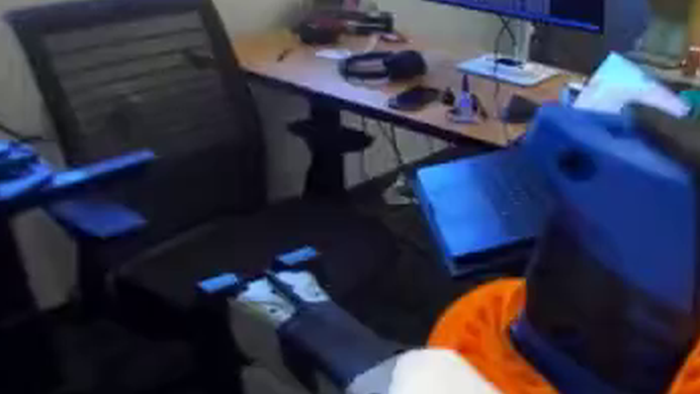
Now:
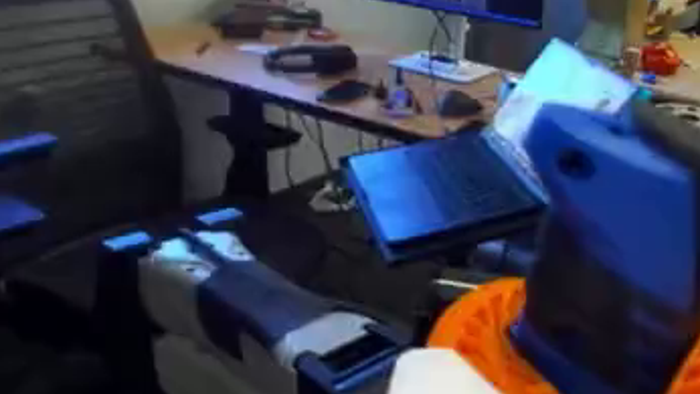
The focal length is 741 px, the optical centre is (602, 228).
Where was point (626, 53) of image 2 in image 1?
[688, 52]
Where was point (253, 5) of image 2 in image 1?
[330, 10]
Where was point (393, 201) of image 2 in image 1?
[457, 214]
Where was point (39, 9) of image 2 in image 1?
[138, 25]
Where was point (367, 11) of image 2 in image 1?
[436, 12]
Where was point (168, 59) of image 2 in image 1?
[252, 67]
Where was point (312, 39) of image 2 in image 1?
[384, 43]
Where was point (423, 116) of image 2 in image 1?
[488, 122]
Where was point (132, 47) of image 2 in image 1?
[220, 57]
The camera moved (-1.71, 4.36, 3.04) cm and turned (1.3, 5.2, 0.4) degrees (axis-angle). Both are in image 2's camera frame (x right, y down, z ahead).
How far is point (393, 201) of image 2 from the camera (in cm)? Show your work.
In image 1: (457, 214)
Lens distortion: small
Without the rotation = (457, 214) rotated by (-1.3, -5.2, -0.4) degrees = (386, 232)
Disparity in y = 232 - 201 = 31 px
Pixels from centre = 232 - 228 = 4 px
Depth = (focal length * move down - pixels from centre * move ahead) / disparity = (741 * 4.36 - 4 * 3.04) / 31 = (3230.76 - 12.16) / 31 = 3218.6 / 31 = 103.8 cm
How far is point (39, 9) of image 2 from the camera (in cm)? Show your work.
In image 1: (138, 25)
Lens distortion: small
Without the rotation = (138, 25) rotated by (-1.3, -5.2, -0.4) degrees = (40, 34)
Disparity in y = 34 - 9 = 25 px
Pixels from centre = 34 - 228 = -194 px
Depth = (focal length * move down - pixels from centre * move ahead) / disparity = (741 * 4.36 - (-194) * 3.04) / 25 = (3230.76 - (-589.76)) / 25 = 3820.52 / 25 = 152.8 cm
